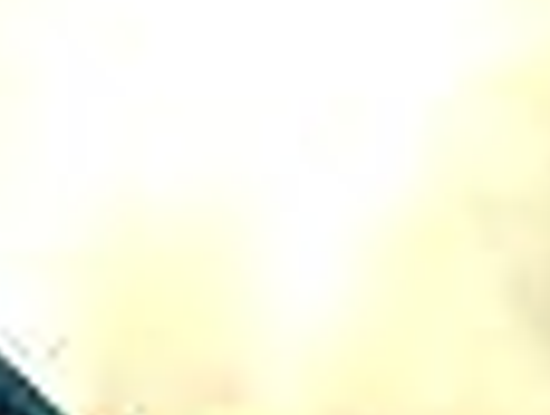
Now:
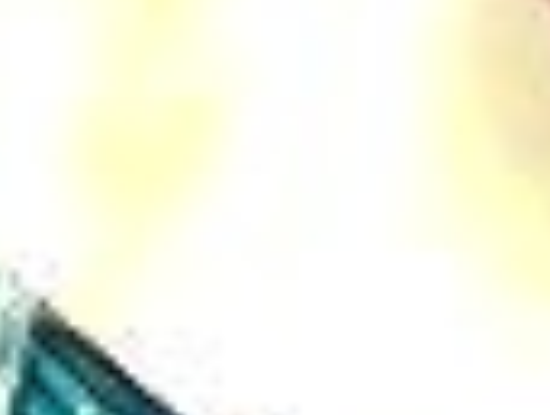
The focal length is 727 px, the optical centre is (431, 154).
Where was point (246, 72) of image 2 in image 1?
out of view
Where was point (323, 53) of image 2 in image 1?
out of view
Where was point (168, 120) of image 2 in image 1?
out of view
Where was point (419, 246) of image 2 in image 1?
[81, 59]
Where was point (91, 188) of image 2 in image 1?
out of view
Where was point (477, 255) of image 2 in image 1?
[143, 67]
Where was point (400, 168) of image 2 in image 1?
out of view
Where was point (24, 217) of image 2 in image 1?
out of view
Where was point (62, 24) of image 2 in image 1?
out of view
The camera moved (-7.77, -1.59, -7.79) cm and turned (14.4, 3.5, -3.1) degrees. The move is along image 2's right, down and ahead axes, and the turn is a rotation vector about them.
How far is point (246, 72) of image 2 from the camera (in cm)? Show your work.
Same point in image 1: out of view, so can't triangulate
Depth ≈ 23.8 cm
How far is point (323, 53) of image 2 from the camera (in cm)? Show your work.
Same point in image 1: out of view, so can't triangulate
Depth ≈ 22.8 cm
